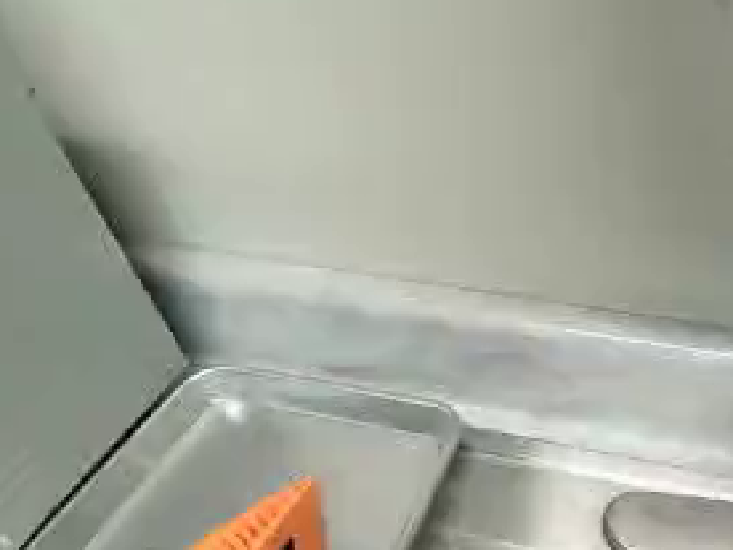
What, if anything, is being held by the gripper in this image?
Nothing visible

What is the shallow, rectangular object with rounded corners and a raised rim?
A metal tray

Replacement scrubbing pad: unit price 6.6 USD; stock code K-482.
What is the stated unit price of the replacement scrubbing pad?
6.6 USD

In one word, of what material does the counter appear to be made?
Metal

Point [197, 51] or point [718, 70], which one's closer?
Point [718, 70]

